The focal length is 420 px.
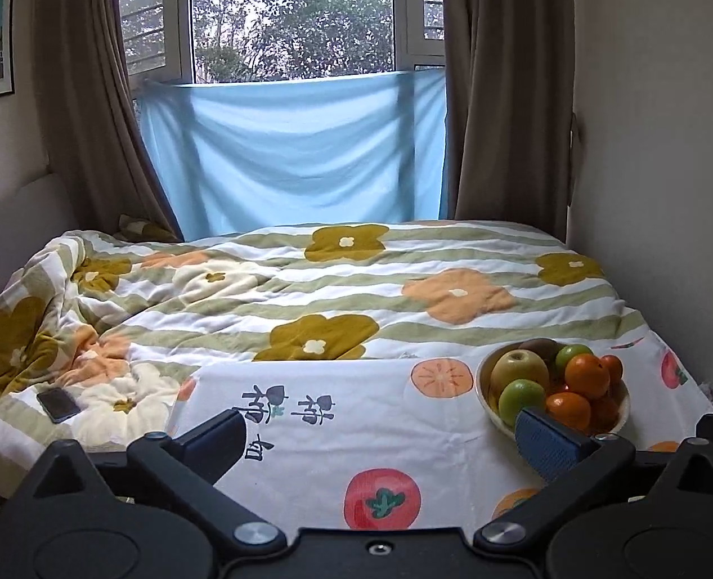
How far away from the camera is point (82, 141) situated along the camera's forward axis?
1.438 metres

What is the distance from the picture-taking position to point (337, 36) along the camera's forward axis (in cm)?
148.6

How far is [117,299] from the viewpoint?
111.5cm

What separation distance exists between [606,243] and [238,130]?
1505 millimetres

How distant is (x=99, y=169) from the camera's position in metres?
1.548

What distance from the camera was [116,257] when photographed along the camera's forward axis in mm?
1324

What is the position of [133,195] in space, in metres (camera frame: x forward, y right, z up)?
(1.653, -0.994, 0.430)

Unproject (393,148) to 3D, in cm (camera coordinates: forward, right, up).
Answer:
(169.7, 15.0, 59.7)

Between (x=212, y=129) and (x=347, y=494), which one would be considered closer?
(x=347, y=494)

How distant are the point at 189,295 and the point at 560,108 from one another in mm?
1484

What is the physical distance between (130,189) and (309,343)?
1.267m

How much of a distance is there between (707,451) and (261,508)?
396 millimetres

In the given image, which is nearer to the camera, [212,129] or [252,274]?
[252,274]

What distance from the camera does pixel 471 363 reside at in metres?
0.562

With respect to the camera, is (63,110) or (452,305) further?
(63,110)

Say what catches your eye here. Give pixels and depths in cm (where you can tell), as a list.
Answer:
- bowl (481, 384): 47.4 cm
- flowered quilt (388, 294): 110.3 cm
- printed cloth (331, 434): 46.0 cm
- phone (58, 404): 75.9 cm
- brown kiwi (539, 347)

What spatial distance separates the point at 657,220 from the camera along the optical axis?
39.53 inches

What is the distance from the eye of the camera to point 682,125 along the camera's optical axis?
82.2 cm
